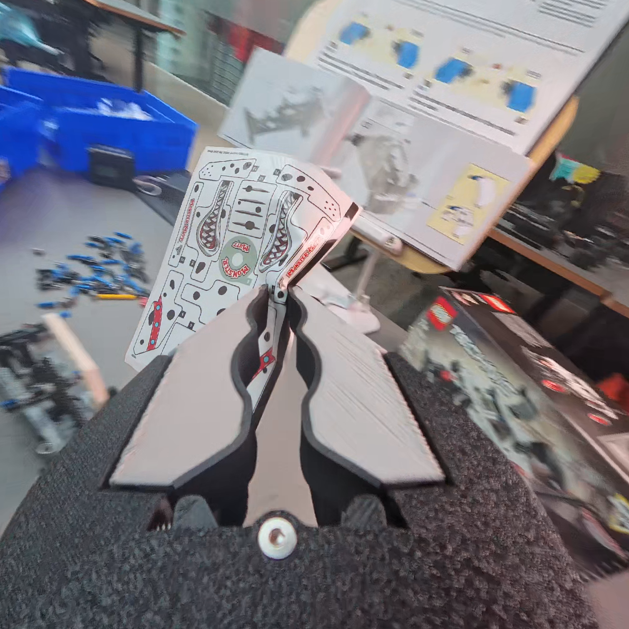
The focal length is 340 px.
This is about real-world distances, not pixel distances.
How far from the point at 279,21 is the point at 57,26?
2606 mm

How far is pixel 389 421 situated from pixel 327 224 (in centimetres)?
10.3

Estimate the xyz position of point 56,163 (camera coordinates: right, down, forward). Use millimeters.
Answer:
(-478, -279, 581)

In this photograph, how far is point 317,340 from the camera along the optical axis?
0.102 metres

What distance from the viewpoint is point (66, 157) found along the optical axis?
0.556 m

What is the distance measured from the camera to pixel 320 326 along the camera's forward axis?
10.8 cm

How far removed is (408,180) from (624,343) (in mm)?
1687

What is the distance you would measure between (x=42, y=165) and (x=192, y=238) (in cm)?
60.7

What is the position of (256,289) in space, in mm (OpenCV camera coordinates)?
(-22, -9, 126)

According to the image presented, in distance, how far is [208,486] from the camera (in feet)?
0.210

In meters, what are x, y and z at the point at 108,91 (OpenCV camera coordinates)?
(-0.457, -0.491, 0.707)

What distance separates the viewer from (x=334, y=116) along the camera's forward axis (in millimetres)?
418

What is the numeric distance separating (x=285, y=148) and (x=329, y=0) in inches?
7.42

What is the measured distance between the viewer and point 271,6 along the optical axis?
4023 millimetres

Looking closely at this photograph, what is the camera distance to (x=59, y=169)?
567 mm

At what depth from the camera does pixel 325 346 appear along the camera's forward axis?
0.099m

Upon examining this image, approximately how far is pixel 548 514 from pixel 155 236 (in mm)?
583

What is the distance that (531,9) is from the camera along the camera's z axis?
37.5cm
